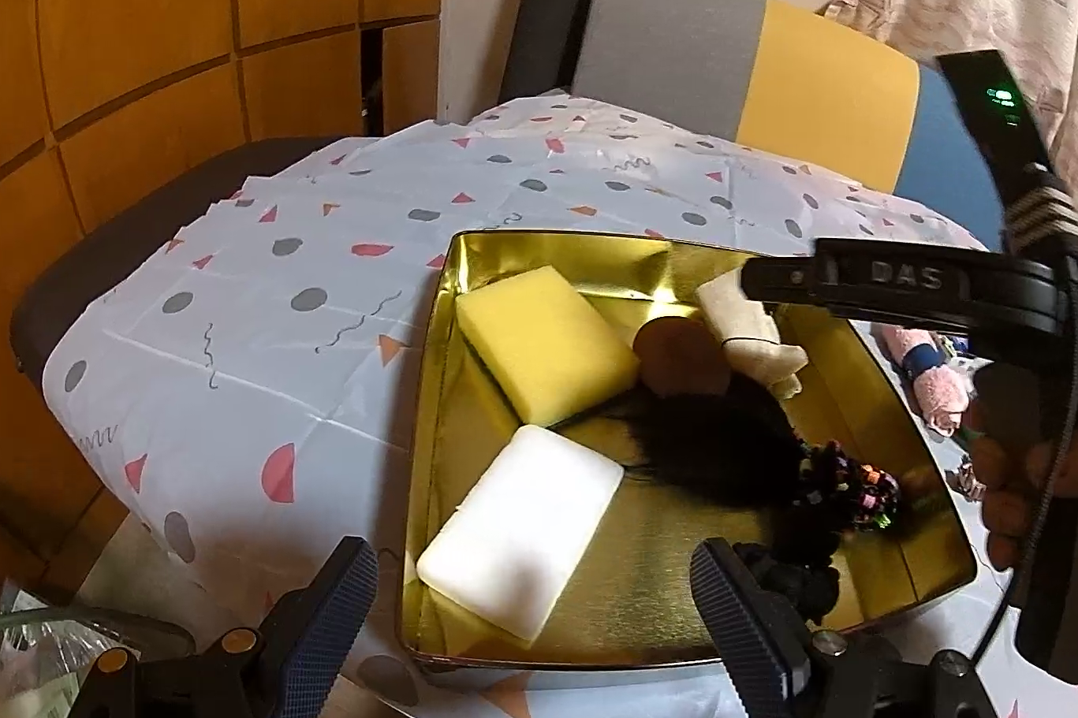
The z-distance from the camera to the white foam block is 197mm.
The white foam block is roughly 56mm across.
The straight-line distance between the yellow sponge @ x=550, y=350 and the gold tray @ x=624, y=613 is 142mm.
